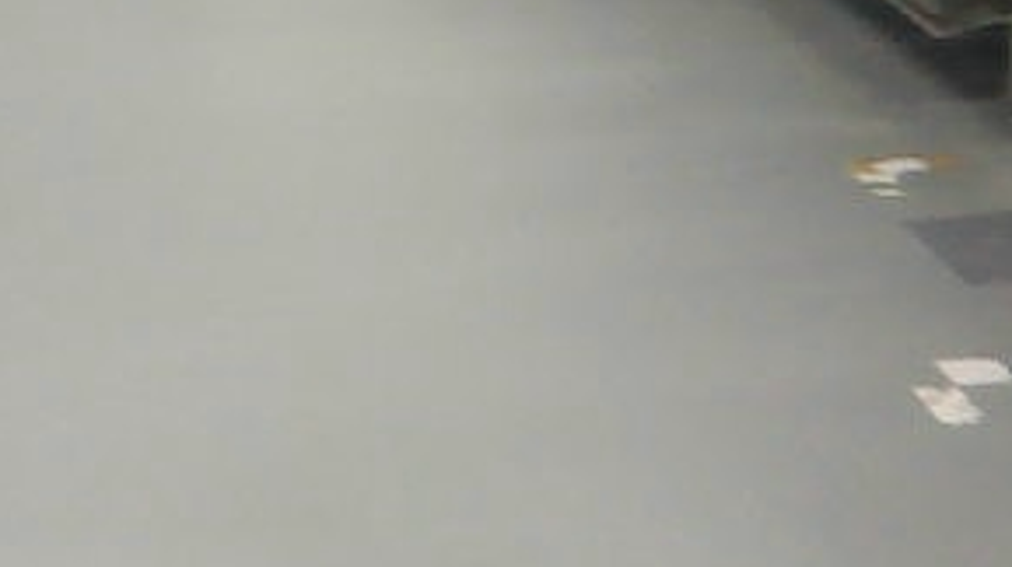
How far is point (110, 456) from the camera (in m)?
1.756
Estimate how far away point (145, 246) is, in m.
2.181
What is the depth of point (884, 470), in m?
1.701
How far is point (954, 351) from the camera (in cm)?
190.5
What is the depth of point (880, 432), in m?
1.745
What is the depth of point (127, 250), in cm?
219.4
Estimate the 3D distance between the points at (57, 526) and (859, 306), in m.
0.947
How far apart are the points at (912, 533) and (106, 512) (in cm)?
76.8
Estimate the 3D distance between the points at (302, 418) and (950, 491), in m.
0.662
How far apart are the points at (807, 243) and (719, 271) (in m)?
0.170
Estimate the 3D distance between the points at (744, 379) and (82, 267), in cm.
84.2
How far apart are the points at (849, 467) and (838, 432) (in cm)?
6.7
